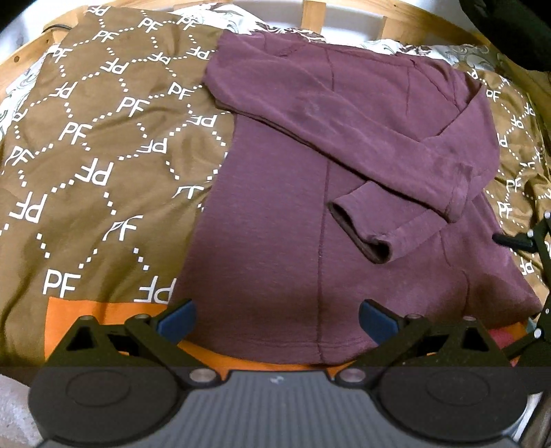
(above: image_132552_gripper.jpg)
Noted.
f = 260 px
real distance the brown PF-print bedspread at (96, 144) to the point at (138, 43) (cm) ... 18.1
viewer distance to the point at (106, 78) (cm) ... 20.7
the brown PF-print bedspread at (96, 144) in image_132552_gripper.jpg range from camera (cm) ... 19.4
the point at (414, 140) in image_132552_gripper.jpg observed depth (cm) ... 27.8
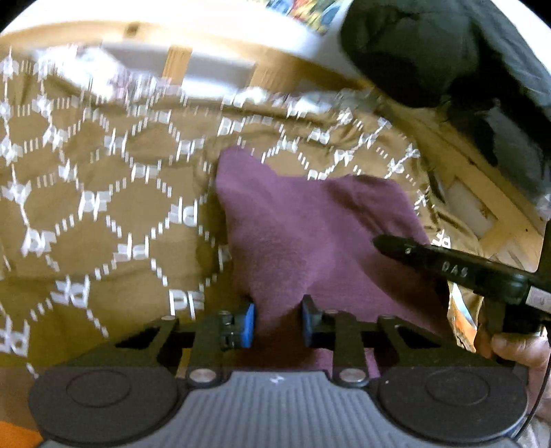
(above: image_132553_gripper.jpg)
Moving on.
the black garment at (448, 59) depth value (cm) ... 27.2
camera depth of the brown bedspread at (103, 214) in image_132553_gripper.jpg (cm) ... 19.1
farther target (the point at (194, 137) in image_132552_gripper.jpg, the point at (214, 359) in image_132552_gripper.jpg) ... point at (194, 137) in image_132552_gripper.jpg
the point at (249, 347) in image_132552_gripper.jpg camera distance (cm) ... 17.2
